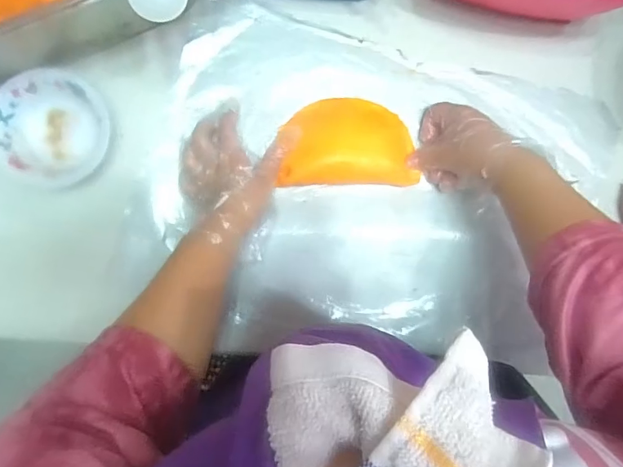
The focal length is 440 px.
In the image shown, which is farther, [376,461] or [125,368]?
[125,368]

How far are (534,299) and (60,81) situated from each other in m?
0.505

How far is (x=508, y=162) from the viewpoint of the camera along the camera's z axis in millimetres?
386

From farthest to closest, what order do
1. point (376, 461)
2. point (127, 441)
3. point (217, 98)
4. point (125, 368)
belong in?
point (217, 98)
point (125, 368)
point (127, 441)
point (376, 461)

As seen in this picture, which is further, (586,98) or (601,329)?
(586,98)

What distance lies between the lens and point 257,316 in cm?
48.9

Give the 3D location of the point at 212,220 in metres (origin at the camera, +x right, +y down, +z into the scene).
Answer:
(-0.090, -0.012, 0.399)

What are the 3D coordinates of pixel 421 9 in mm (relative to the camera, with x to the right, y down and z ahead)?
(125, -254, 489)

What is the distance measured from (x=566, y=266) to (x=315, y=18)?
1.194ft

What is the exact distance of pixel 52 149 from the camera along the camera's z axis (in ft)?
1.562

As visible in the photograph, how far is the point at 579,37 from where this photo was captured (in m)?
0.495

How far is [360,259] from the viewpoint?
49.4 cm

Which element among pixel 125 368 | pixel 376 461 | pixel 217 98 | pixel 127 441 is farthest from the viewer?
pixel 217 98

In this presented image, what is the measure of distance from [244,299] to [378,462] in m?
0.335

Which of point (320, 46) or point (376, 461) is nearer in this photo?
point (376, 461)

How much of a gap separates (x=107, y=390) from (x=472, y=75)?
471mm

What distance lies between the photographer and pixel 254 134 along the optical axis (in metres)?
0.493

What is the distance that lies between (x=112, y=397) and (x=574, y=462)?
10.55 inches

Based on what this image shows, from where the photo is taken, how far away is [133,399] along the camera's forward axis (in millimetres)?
304

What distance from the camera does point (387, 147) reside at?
479 millimetres

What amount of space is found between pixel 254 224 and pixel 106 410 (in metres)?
0.206

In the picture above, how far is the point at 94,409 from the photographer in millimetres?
289

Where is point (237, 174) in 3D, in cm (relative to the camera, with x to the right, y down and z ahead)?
(-7.3, -5.9, 43.6)
